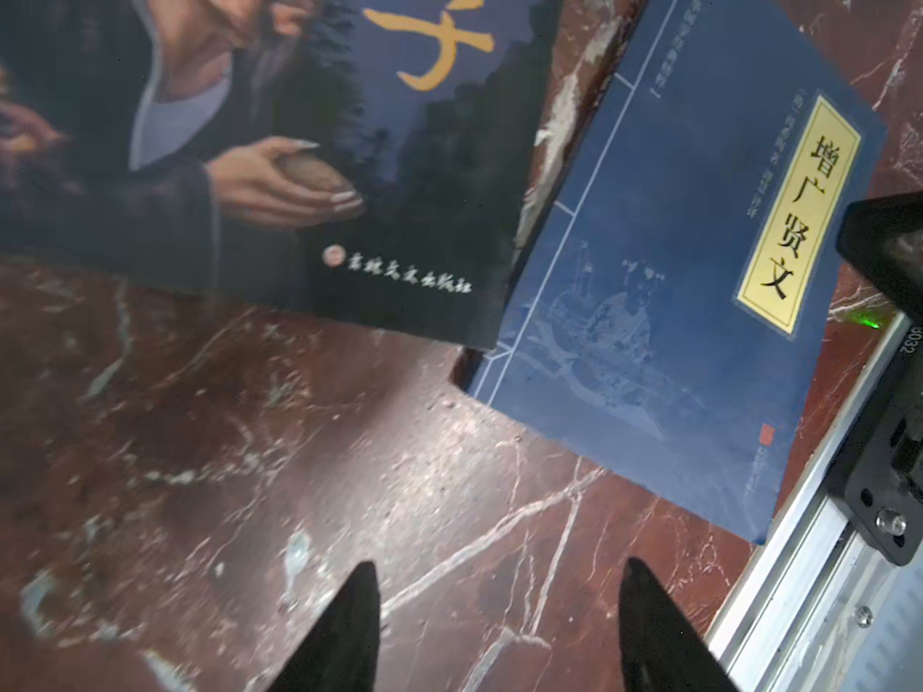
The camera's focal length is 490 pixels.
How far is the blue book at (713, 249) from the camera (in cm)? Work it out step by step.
Actual size ≈ 18.6 cm
Edge pixels: (611, 470), (810, 43)
Size in the image = √((810 - 611)² + (470 - 43)²) = 471 px
Depth = focal length · actual size / size in the image = 490 · 18.6 / 471 = 19.4 cm
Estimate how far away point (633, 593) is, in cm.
8.5
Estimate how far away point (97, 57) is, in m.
0.115
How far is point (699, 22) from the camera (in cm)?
18.6
